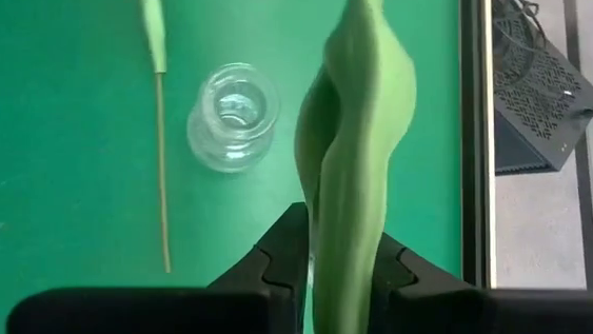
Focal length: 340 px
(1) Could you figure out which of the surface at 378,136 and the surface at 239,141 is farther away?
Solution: The surface at 239,141
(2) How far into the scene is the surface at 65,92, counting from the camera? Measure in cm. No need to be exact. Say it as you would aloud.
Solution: Thirty centimetres
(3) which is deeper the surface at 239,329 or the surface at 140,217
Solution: The surface at 140,217
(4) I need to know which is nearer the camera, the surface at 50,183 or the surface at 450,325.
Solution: The surface at 450,325
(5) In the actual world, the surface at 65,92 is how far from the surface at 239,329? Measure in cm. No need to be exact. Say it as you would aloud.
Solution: Thirty-five centimetres
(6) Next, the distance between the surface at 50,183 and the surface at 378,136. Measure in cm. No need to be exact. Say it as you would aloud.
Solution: Thirty-two centimetres
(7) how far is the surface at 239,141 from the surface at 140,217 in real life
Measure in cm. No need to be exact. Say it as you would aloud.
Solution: Sixteen centimetres
